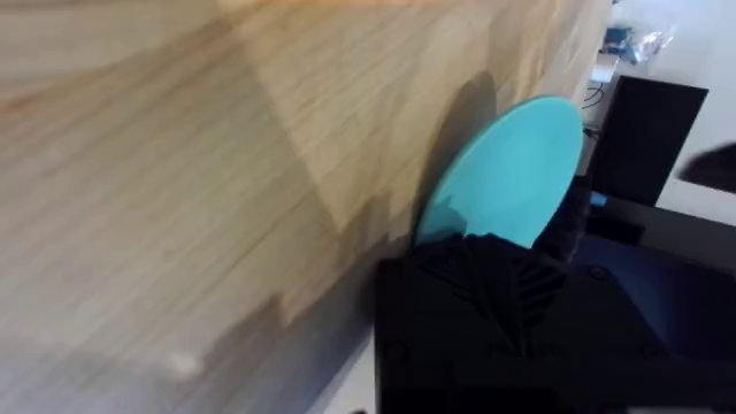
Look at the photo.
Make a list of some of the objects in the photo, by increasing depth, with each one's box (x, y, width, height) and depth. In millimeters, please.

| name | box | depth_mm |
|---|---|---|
| clear plastic bag | [601, 7, 74, 59] | 1947 |
| black monitor | [589, 76, 119, 130] | 2009 |

